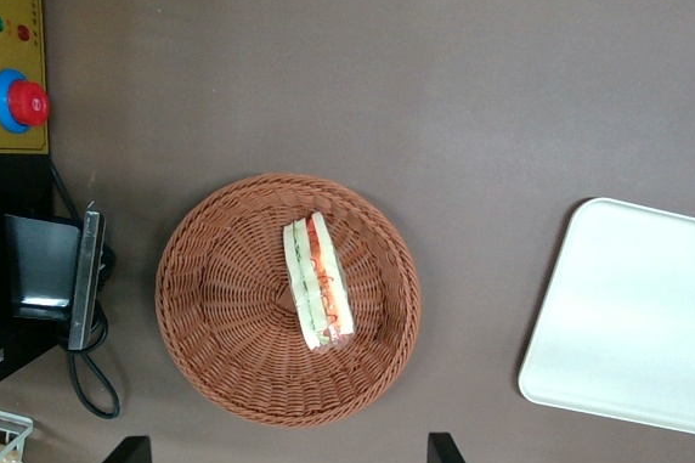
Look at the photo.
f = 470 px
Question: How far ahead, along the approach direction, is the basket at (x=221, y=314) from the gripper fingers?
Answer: 0.404 m.

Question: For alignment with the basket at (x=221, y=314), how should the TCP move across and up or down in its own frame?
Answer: The gripper should go 0.143 m to the left and 0.053 m down.

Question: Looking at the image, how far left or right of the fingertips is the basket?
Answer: Maybe 0.143 m to the left.

